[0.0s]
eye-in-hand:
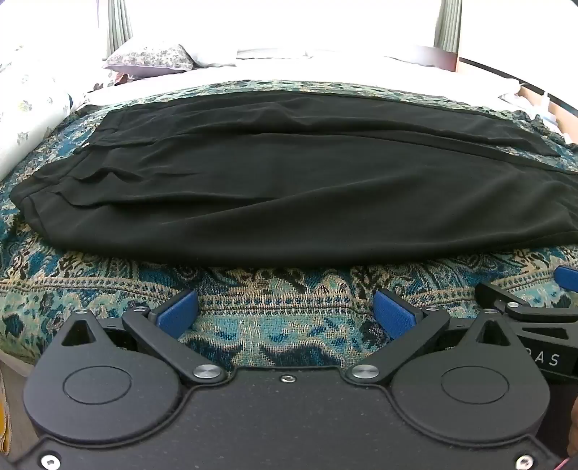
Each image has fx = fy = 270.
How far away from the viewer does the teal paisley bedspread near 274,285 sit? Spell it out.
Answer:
fifteen centimetres
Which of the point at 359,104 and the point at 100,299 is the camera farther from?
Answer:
the point at 359,104
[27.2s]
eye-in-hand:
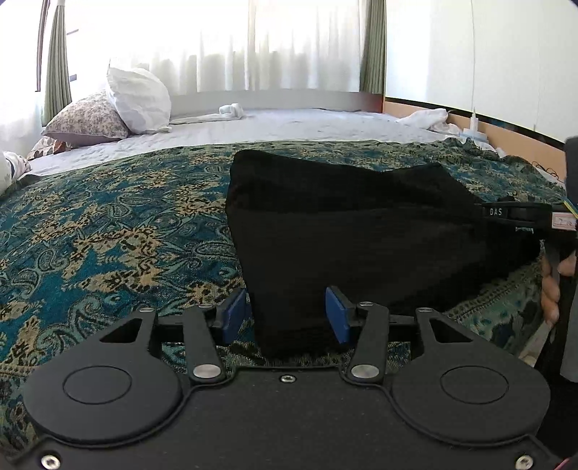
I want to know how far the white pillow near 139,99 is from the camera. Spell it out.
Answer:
eighty-nine centimetres
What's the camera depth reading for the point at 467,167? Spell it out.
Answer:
fifty-five centimetres
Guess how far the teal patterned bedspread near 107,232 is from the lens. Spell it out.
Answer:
twenty-six centimetres
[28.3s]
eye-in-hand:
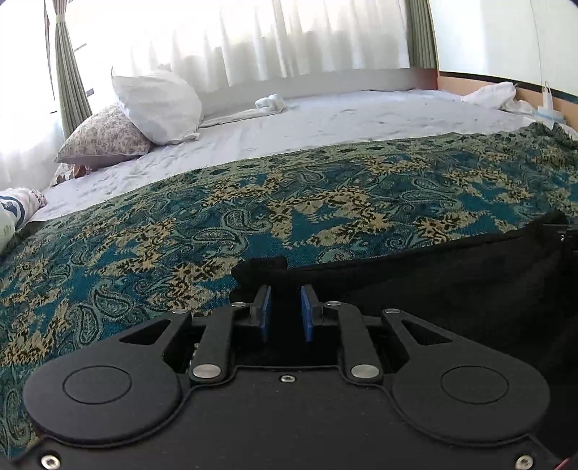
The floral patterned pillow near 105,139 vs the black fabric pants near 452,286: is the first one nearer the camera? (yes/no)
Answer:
no
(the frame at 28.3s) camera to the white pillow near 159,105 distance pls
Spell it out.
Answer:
eighty centimetres
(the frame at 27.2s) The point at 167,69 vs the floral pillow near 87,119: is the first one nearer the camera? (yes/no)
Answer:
no
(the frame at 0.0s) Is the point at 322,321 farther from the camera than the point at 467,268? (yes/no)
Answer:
no
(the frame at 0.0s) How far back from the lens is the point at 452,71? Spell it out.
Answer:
one hundred thirty-seven centimetres
